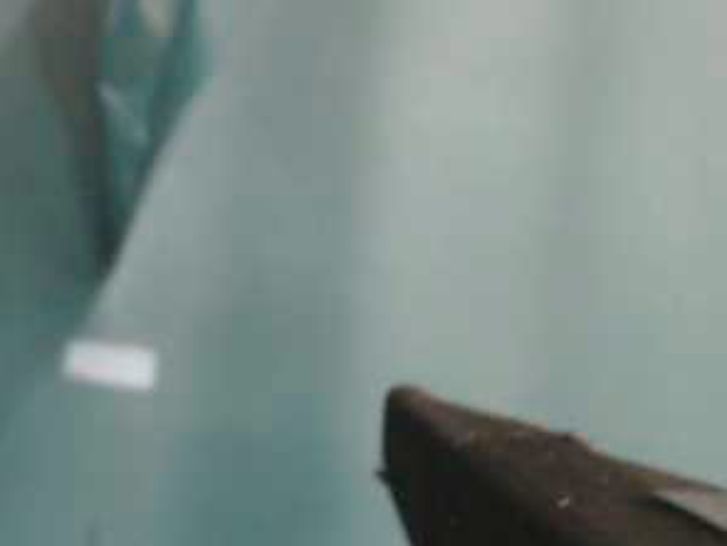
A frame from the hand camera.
### Quick one: depth of the spot at x=658, y=221? No need to be exact.
35 cm.

### the depth at the spot at x=696, y=149? No need to be exact.
36 cm.

### For this image, determine the depth of the spot at x=189, y=223. No need to be exact.
32 cm.

### What depth does the camera see the spot at x=65, y=263 at? No need to be exact.
31 cm.

### the depth at the spot at x=290, y=112? No need to be exact.
34 cm.

### Estimate the camera's range to the spot at x=377, y=263. No need to be exact.
33 cm.

### Find the depth of the spot at x=725, y=342. No need to be exact.
34 cm.

